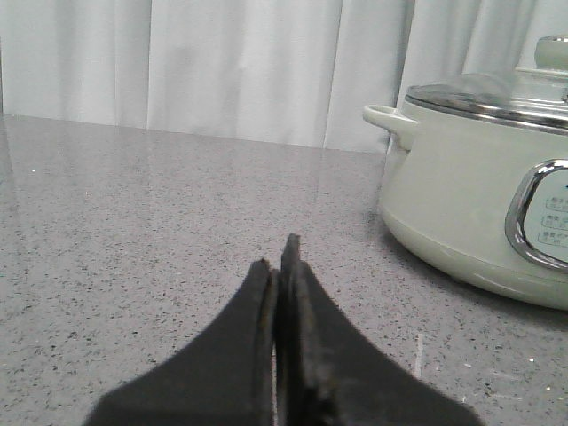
At what distance from the camera does pixel (209, 203) appear in cm?
Answer: 46.6 cm
how far apart pixel (392, 305) and pixel (21, 377)
Measure in cm.
Answer: 22.7 cm
Could you check if pixel (488, 55) is closer to the camera than 90 cm? (Y/N)
Answer: Y
What's the camera's distance to pixel (117, 124) in cm?
Answer: 77.9 cm
How far off is pixel (21, 377) from whoever took this picture in cm?
Answer: 21.6 cm
How far from pixel (5, 355) is pixel (209, 203) in cm?
Answer: 25.7 cm
